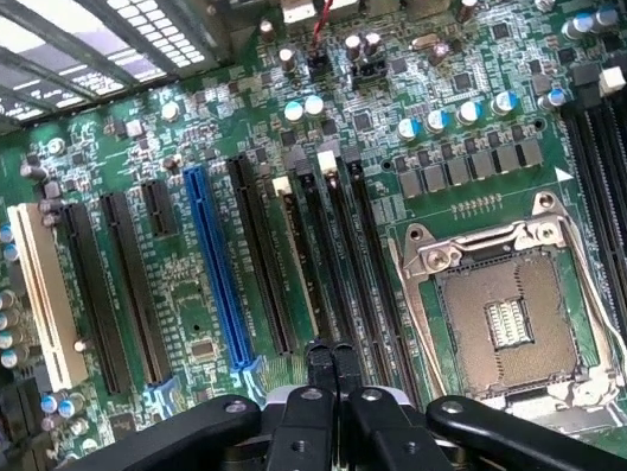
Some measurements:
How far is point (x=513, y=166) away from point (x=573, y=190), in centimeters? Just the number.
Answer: 2.9
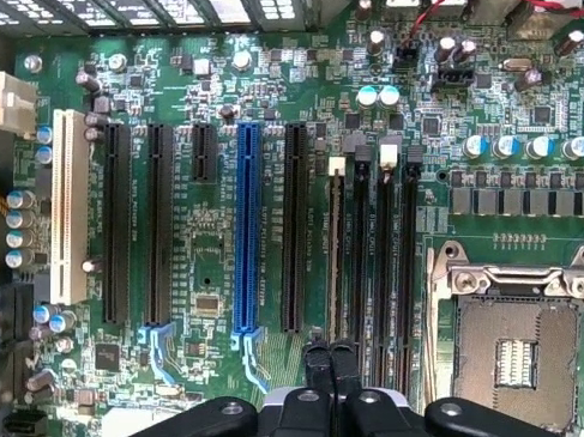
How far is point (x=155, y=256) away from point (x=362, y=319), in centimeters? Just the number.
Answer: 9.5
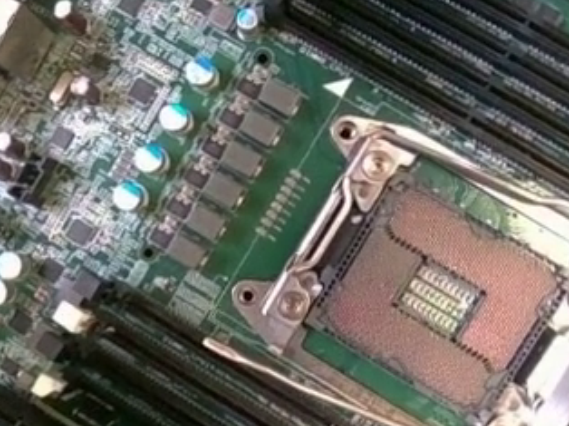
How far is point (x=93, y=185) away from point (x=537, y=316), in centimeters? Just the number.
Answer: 13.5
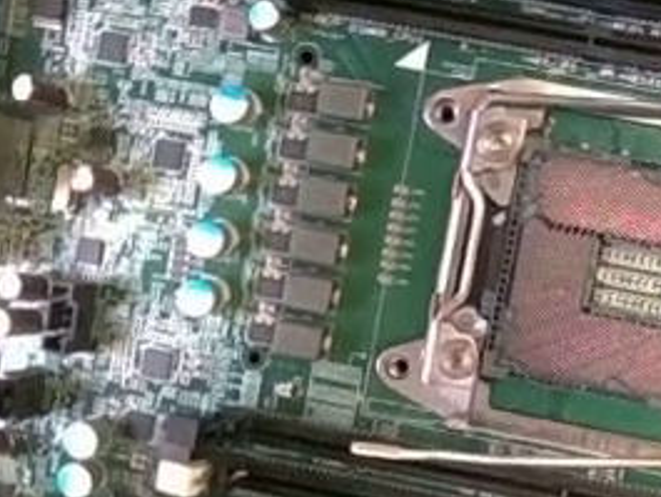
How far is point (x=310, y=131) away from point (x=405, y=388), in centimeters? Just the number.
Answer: 5.9
